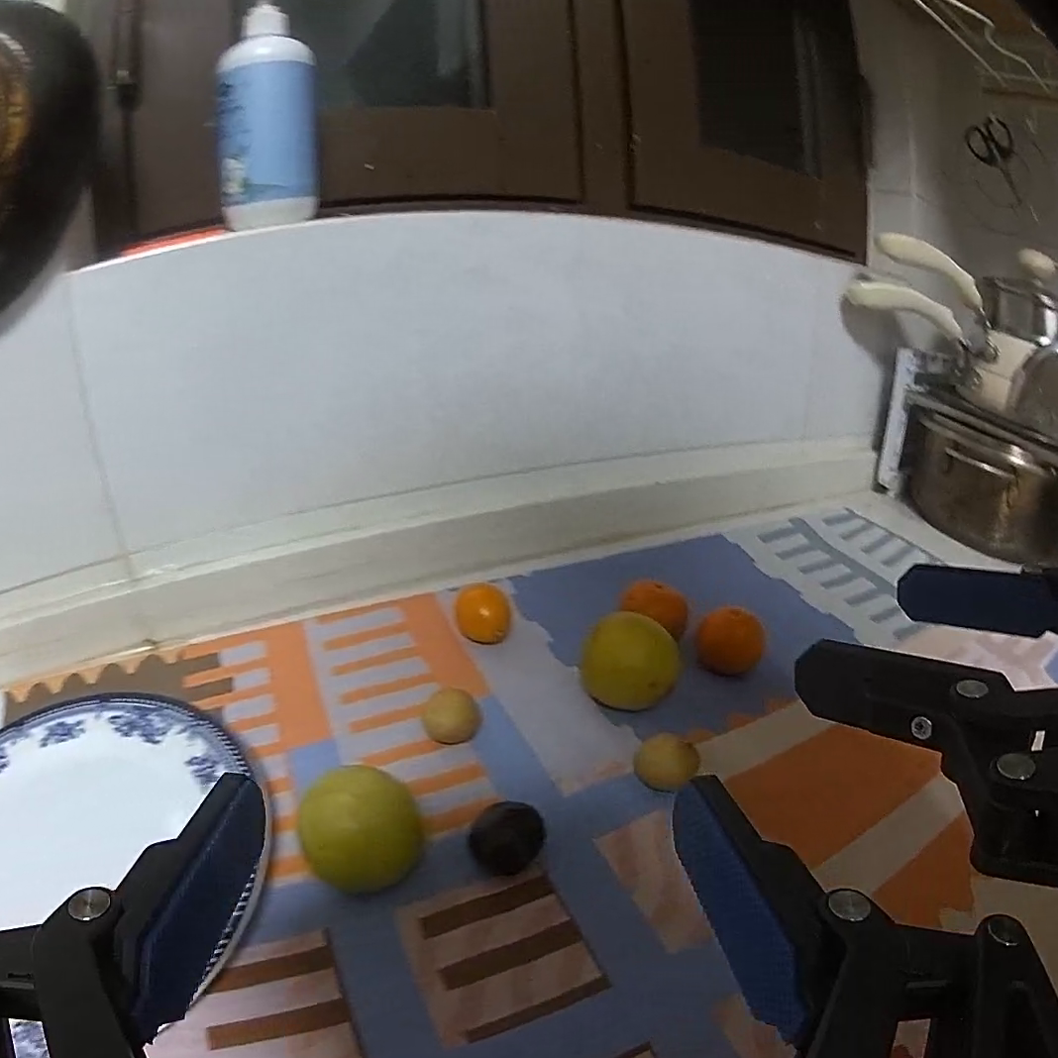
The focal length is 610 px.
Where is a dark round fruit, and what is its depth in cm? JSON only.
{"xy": [505, 834], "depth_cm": 21.6}
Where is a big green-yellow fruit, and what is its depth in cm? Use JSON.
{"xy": [626, 659], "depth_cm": 28.0}
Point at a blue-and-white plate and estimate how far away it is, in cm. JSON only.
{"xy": [49, 811], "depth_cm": 24.2}
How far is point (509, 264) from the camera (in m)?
0.345
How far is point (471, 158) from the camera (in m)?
0.354
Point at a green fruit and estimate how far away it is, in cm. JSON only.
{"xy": [363, 838], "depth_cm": 20.4}
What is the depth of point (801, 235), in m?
0.470
